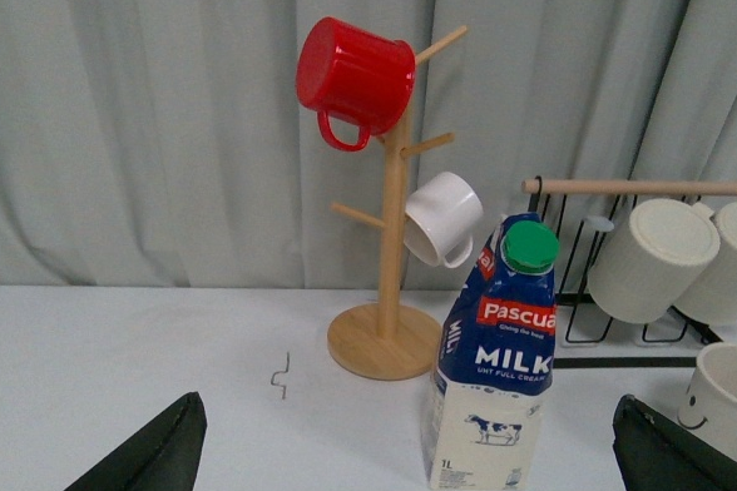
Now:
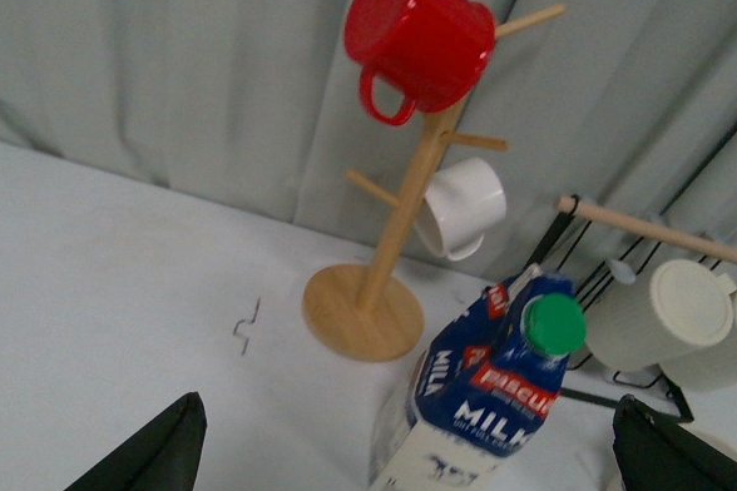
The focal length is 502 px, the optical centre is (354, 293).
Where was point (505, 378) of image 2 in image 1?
[505, 308]
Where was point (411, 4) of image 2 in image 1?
[338, 50]
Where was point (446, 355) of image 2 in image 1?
[457, 324]
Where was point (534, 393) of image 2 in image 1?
[535, 313]
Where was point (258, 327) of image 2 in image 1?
[293, 374]
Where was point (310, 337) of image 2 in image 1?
[342, 372]
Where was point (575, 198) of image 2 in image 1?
[539, 179]
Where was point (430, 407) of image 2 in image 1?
[452, 363]
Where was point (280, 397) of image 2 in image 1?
[326, 426]
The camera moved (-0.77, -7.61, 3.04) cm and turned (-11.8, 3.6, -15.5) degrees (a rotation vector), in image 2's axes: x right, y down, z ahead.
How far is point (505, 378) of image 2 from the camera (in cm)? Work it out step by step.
In image 1: (505, 308)
Lens distortion: small
Corrected for the turn = (505, 308) rotated by (11.8, -3.6, 15.5) degrees = (477, 241)
Disparity in y = 241 - 378 = -137 px
Pixels from centre = 241 - 293 = -52 px
Depth = (focal length · move down - pixels from centre · move ahead) / disparity = (502 · (-7.61) - (-52) · 3.04) / (-137) = (-3820.22 - (-158.08)) / (-137) = -3662.14 / (-137) = 26.7 cm
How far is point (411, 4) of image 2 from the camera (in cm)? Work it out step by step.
In image 1: (338, 50)
Lens distortion: small
Corrected for the turn = (338, 50) rotated by (11.8, -3.6, 15.5) degrees = (392, -92)
Disparity in y = -92 - 4 = -96 px
Pixels from centre = -92 - 293 = -385 px
Depth = (focal length · move down - pixels from centre · move ahead) / disparity = (502 · (-7.61) - (-385) · 3.04) / (-96) = (-3820.22 - (-1170.4)) / (-96) = -2649.82 / (-96) = 27.6 cm
